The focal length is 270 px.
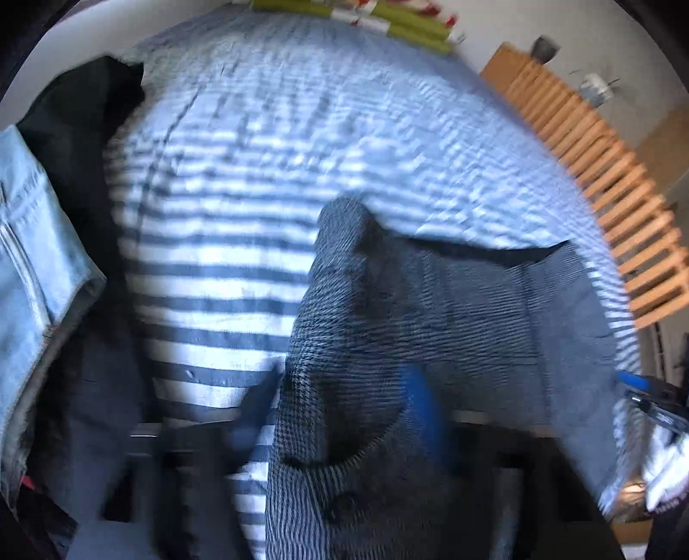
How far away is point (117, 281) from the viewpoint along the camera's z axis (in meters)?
0.127

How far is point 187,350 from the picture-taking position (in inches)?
5.16

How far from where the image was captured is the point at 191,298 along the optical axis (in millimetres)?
142

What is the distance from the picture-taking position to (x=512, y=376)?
0.171 m

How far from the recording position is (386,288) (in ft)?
0.537

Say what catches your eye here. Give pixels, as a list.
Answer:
- pants [430, 323]
- black garment [82, 129]

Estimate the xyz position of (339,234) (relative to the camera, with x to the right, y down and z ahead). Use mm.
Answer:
(-3, -37, 165)

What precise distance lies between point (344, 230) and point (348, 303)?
5.4 centimetres

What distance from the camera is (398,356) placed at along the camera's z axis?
147mm

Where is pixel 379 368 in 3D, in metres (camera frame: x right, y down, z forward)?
(0.019, 0.040, 0.137)

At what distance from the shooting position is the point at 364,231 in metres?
0.168
